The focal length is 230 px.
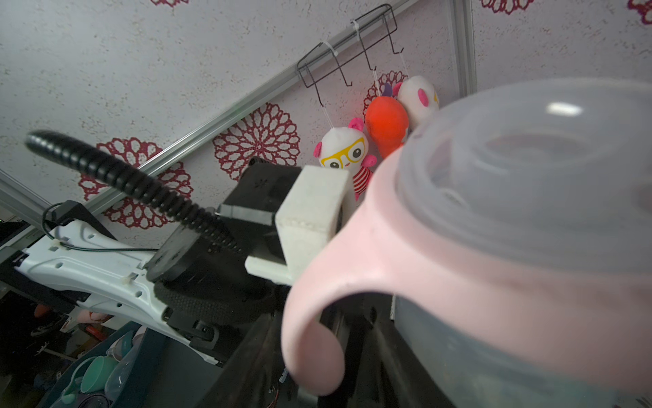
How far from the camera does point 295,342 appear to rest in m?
0.07

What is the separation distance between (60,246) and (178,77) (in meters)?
0.34

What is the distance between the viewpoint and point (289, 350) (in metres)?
0.07

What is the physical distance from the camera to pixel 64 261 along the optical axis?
235mm

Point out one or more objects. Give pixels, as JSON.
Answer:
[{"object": "pink ring", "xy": [459, 282]}]

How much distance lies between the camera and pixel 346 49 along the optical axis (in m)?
0.51

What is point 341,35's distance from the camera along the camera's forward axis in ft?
1.62

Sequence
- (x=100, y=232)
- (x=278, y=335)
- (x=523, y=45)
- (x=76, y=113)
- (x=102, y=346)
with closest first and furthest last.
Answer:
(x=278, y=335), (x=100, y=232), (x=76, y=113), (x=523, y=45), (x=102, y=346)

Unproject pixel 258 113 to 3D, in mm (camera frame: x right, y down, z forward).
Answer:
(-150, -186, 528)

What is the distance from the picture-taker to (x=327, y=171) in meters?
0.09

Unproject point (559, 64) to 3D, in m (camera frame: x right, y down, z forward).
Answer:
(0.484, -0.257, 0.465)

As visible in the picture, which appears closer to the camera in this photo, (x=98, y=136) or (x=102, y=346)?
(x=98, y=136)

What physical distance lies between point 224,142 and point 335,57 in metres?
0.31

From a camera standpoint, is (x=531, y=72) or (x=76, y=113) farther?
(x=531, y=72)

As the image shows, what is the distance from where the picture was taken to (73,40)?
1.264 feet

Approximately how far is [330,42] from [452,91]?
406 millimetres

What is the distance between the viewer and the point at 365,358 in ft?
0.28

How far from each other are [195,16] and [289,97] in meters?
0.21
